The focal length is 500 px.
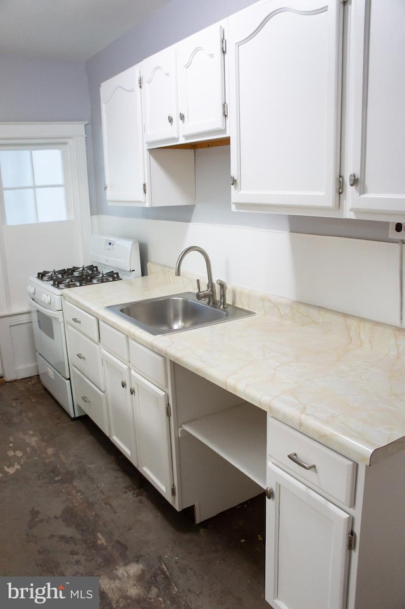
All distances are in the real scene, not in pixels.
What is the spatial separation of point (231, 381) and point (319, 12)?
1.16 meters

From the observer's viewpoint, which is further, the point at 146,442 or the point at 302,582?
the point at 146,442

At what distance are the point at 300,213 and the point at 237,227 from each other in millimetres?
882

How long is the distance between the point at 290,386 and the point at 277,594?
2.22 feet

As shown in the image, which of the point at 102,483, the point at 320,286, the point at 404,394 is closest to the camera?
the point at 404,394

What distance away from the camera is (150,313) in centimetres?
275

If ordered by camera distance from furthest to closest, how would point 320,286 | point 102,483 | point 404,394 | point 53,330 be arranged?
1. point 53,330
2. point 102,483
3. point 320,286
4. point 404,394

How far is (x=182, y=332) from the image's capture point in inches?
85.3

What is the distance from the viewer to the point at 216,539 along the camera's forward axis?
216 centimetres

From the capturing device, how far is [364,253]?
1880 millimetres

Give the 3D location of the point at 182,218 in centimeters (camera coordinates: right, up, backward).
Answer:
(-12, 53, -308)

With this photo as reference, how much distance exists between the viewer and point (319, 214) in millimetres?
1637

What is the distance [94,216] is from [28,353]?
1248mm

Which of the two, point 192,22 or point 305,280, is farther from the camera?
point 192,22

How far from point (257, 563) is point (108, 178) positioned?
2.30 m

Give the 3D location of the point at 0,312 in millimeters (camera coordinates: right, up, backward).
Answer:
(-1571, -61, -3863)

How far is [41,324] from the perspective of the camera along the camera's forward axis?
352 cm

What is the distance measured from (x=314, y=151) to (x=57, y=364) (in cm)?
239

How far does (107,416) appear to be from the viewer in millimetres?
2752

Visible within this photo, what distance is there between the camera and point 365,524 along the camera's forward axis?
1260 mm

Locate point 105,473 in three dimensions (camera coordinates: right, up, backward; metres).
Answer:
(-0.52, -0.91, -2.68)

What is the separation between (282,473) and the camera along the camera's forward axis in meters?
1.47

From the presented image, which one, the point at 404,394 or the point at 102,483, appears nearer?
the point at 404,394
